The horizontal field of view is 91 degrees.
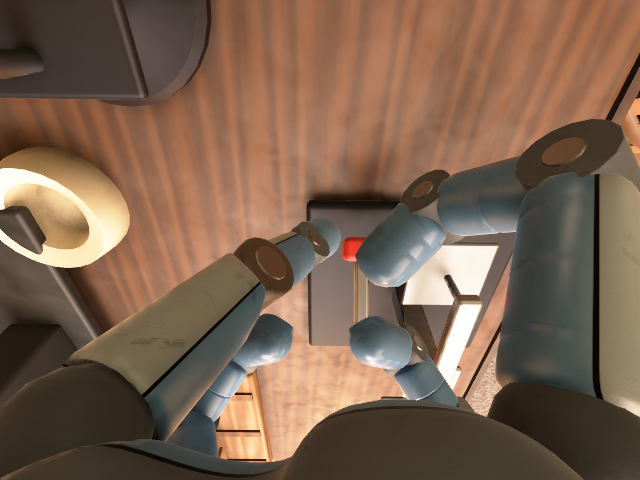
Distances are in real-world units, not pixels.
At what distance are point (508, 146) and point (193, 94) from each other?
0.275m

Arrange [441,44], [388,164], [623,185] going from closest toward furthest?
[623,185] < [441,44] < [388,164]

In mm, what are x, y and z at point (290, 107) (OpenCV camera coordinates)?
(-25, -111, 261)

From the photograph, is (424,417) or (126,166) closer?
(424,417)

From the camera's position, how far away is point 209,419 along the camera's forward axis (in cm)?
14.6

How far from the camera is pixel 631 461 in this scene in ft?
0.132

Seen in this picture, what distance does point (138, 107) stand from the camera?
26.2cm

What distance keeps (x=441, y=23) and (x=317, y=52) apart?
92mm

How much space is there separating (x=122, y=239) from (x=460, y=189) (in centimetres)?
35.7

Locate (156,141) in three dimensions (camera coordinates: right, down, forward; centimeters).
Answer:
(-14.6, -8.8, 27.8)

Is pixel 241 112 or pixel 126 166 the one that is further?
pixel 126 166

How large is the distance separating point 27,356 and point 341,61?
0.427 m

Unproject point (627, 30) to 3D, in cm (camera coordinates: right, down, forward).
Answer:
(22.5, -15.3, 22.8)

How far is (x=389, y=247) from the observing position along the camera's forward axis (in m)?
0.107

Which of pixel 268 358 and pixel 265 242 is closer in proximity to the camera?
pixel 265 242

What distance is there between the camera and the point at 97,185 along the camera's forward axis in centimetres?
28.6

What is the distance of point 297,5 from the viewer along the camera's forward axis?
22.2 cm

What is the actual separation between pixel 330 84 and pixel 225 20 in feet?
0.289

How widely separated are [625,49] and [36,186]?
52.0 centimetres

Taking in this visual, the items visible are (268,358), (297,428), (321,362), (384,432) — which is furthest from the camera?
(297,428)

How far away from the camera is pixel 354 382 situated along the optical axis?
0.498 meters

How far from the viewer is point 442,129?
0.886ft

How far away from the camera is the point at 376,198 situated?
1.014 ft
